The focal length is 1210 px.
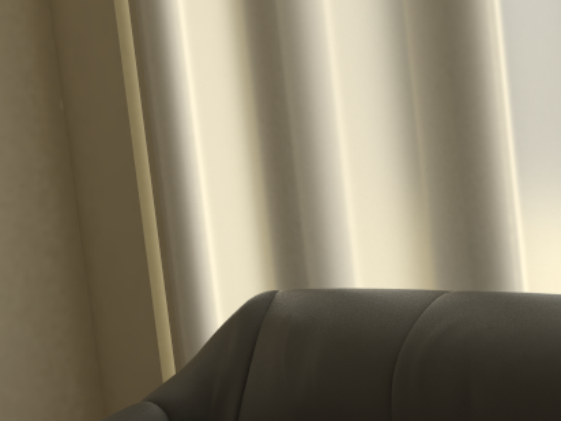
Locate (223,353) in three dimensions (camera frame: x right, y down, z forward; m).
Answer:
(-0.13, 0.33, 2.86)

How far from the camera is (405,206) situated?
9.20 feet

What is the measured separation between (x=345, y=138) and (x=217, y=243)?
0.62 meters

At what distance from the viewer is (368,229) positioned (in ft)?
9.55

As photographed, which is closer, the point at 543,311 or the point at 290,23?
the point at 543,311

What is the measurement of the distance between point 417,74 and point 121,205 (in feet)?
4.32

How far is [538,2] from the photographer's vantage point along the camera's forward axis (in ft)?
7.91

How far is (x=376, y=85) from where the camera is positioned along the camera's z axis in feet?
9.19

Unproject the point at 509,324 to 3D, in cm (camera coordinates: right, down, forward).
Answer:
(43, 21, 223)

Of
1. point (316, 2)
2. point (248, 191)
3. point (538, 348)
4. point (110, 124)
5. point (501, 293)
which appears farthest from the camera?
point (110, 124)

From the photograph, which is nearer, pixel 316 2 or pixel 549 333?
pixel 549 333

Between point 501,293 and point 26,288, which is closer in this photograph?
point 501,293

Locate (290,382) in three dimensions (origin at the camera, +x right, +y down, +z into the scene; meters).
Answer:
(0.02, 0.36, 2.59)

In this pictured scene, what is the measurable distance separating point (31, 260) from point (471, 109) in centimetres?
173

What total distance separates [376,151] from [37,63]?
140 cm

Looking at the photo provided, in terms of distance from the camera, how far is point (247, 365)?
2784mm

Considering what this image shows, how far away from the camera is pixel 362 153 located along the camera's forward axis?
9.43 feet

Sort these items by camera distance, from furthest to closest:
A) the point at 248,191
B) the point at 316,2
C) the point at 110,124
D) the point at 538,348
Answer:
the point at 110,124 → the point at 248,191 → the point at 316,2 → the point at 538,348

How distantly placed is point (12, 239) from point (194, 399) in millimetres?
1183

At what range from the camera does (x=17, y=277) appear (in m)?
3.78

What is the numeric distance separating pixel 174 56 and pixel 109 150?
0.49m

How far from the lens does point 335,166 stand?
295 cm

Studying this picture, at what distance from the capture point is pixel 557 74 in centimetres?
241
